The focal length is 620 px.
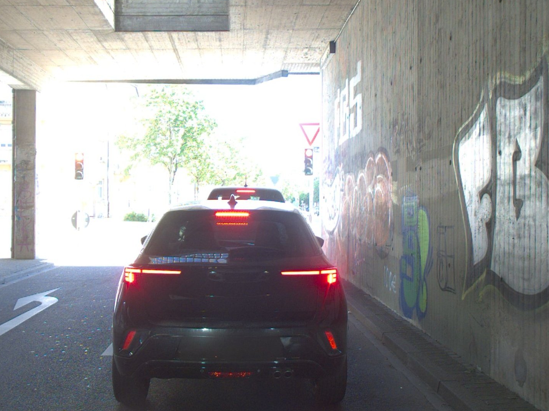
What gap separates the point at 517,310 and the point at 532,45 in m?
1.96

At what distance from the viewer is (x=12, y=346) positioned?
6501 millimetres

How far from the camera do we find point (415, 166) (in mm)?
7707

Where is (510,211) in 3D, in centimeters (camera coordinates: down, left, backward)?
(5, -191, -507)

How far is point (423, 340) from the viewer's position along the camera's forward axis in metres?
6.74

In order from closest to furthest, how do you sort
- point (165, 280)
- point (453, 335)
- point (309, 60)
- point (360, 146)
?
point (165, 280), point (453, 335), point (360, 146), point (309, 60)

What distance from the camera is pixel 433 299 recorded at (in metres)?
7.10

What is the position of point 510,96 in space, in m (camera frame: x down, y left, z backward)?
(-0.85, -1.92, -5.10)

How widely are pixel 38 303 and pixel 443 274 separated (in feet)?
19.7

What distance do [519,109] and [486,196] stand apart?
921 millimetres

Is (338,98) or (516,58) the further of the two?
(338,98)

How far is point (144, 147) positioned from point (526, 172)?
54347 mm

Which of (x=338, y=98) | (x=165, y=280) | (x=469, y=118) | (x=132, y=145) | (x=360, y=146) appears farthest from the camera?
(x=132, y=145)

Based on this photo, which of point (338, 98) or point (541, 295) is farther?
point (338, 98)

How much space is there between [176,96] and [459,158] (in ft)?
163

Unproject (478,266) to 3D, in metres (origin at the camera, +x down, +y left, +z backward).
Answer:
(0.53, -1.87, -5.71)

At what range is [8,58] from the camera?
522 inches

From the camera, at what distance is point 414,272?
7.75 m

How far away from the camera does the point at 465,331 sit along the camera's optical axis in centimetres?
603

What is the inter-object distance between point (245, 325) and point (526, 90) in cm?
273

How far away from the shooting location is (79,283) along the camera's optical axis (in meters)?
11.6

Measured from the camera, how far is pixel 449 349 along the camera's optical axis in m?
6.26

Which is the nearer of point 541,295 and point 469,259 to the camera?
point 541,295
